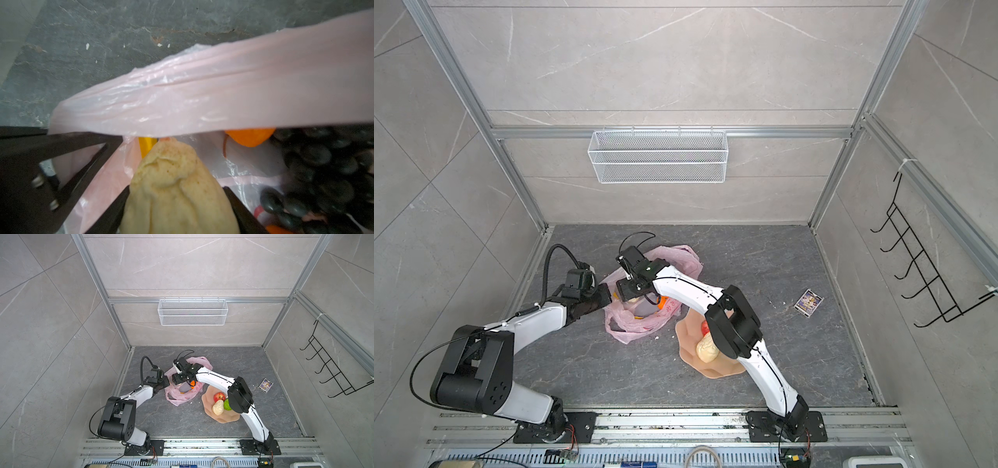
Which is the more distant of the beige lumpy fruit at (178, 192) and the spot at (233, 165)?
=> the spot at (233, 165)
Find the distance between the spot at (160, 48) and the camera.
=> about 188 millimetres
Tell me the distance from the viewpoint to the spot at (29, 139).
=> about 79 millimetres
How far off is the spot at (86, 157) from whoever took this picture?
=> about 111 millimetres
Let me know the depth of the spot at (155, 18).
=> about 194 millimetres
